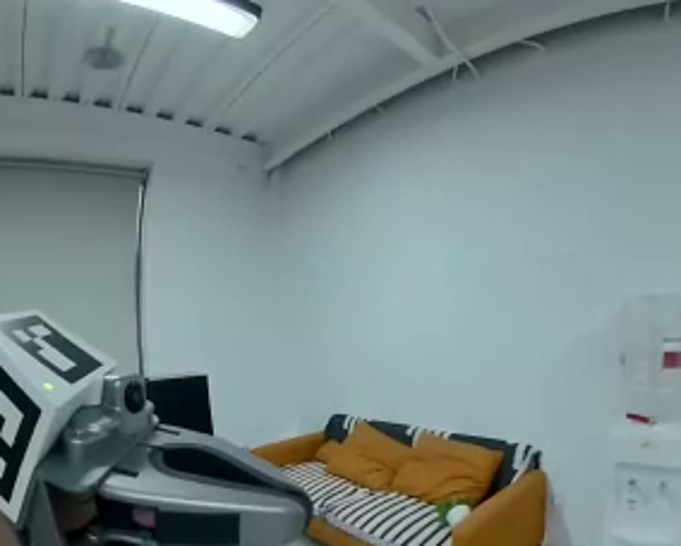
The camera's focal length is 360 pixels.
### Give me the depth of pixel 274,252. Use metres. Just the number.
3.71

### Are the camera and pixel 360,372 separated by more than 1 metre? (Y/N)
Y

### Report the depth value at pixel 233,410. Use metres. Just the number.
3.26

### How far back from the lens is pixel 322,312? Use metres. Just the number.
2.97

